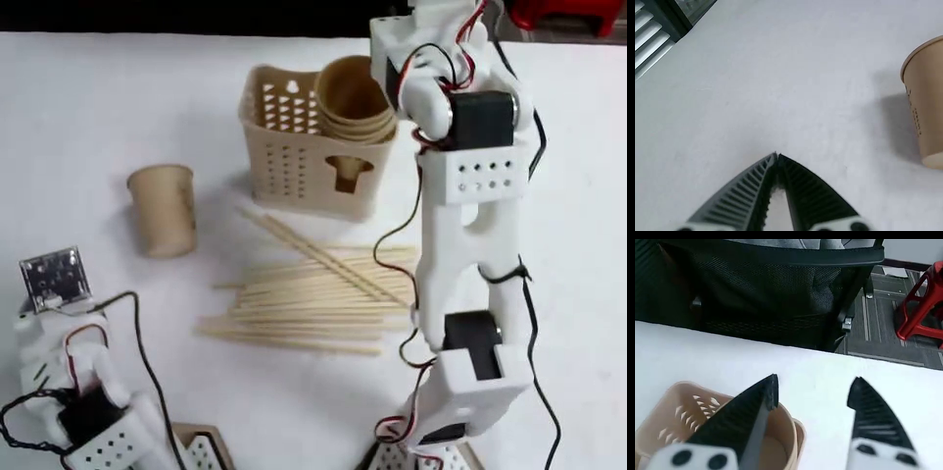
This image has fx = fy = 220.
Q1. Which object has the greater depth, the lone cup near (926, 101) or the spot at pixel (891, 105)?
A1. spot at pixel (891, 105)

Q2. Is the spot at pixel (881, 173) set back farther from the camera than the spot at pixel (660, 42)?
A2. No.

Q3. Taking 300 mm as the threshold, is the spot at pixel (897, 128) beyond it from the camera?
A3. No.

